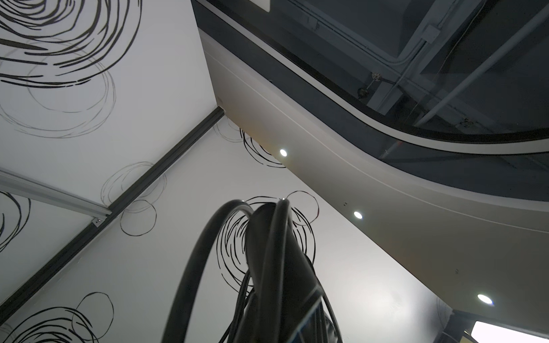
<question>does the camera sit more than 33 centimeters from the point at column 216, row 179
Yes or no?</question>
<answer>yes</answer>
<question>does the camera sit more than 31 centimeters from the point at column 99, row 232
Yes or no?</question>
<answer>yes</answer>
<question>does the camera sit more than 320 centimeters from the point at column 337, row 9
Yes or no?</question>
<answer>no</answer>
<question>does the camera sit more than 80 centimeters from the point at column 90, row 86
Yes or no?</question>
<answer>no</answer>
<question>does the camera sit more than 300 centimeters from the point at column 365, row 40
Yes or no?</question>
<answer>no</answer>
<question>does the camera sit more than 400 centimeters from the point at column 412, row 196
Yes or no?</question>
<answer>no</answer>
